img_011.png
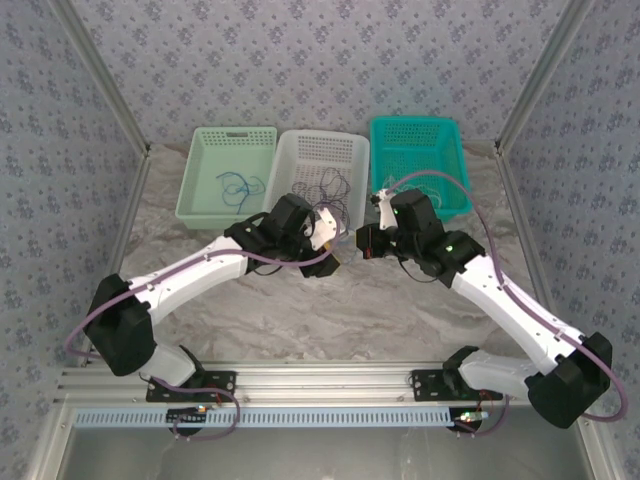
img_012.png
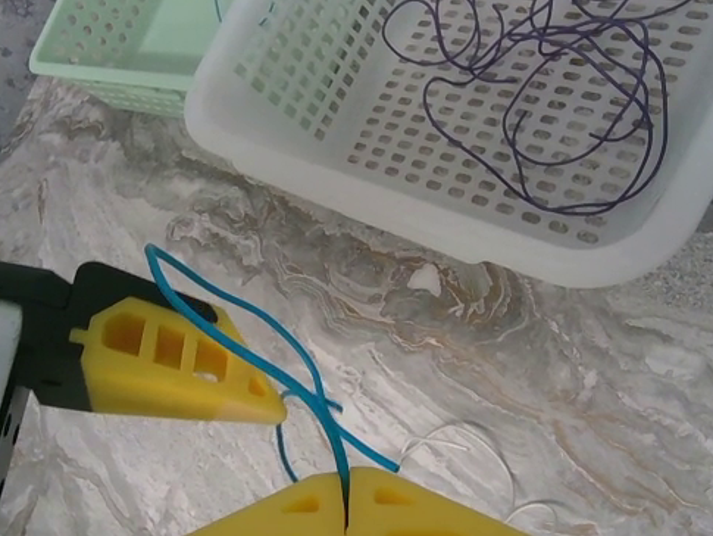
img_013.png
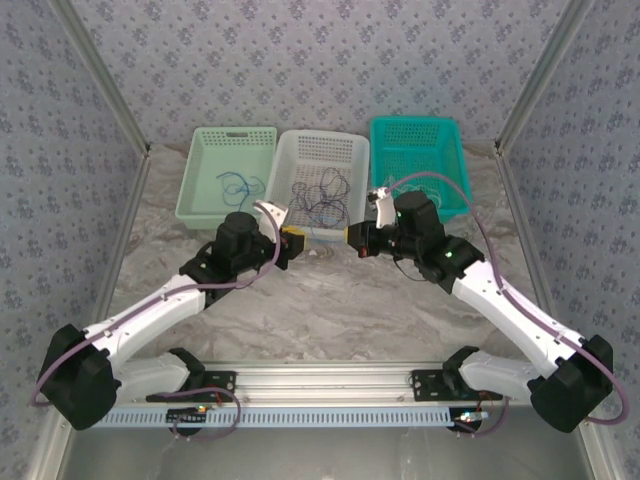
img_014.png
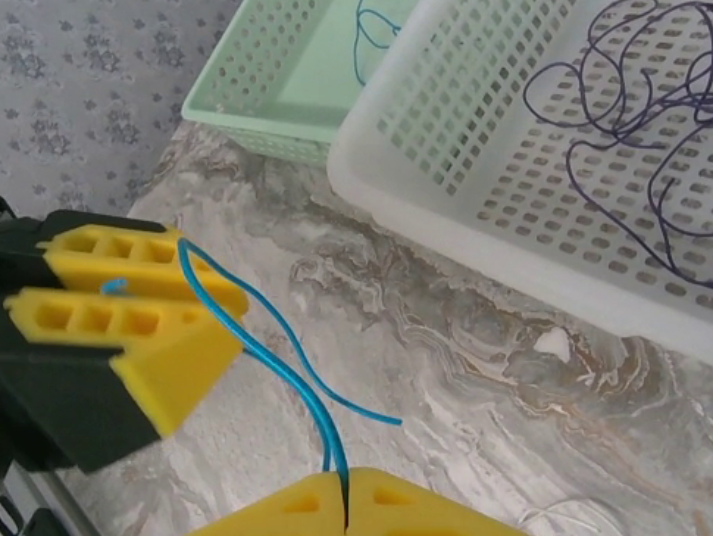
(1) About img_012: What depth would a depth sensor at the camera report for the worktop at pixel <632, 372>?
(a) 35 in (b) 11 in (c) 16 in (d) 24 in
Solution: b
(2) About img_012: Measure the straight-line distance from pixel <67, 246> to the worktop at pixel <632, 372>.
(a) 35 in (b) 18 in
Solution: b
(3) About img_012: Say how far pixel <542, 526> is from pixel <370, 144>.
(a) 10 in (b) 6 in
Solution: a
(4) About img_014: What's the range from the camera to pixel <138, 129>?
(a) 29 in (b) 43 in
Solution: a
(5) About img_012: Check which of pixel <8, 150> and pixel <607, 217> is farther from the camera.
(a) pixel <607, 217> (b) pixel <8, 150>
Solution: b
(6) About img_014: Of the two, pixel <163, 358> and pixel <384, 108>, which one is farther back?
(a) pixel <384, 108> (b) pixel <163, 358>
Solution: a
